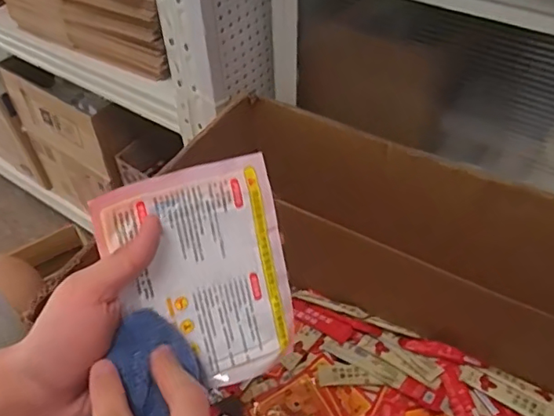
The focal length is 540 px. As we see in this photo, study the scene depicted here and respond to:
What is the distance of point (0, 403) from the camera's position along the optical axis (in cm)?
29.9

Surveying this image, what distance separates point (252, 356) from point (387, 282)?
61.1cm

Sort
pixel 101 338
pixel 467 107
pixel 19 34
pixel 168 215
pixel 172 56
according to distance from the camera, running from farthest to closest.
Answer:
pixel 19 34
pixel 467 107
pixel 172 56
pixel 168 215
pixel 101 338

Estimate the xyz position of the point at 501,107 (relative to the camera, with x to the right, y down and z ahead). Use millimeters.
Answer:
(299, -133, 716)

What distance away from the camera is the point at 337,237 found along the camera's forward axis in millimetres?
951

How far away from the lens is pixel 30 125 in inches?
45.31

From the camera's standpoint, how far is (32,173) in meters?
1.35

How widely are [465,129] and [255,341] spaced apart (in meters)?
0.54

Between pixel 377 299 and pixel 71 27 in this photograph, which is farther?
pixel 377 299

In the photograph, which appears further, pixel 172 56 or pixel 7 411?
pixel 172 56

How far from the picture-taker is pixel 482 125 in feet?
2.46

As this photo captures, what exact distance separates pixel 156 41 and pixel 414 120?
0.40 meters

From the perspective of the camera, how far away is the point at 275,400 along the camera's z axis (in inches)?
31.64

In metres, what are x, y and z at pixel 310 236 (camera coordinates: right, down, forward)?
(0.059, 0.051, 0.957)

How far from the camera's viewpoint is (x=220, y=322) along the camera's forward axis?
356mm

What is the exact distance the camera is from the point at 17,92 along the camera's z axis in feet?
3.63

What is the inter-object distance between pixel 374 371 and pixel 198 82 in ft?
1.65

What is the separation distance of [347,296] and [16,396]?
0.72 meters

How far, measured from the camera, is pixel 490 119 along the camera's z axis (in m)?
0.74

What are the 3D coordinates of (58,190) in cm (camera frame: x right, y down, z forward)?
(-53.7, -4.3, 132.4)

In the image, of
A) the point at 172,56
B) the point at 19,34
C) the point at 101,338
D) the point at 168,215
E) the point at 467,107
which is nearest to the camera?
the point at 101,338

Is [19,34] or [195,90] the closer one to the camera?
[195,90]

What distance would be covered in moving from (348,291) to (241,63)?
459 mm
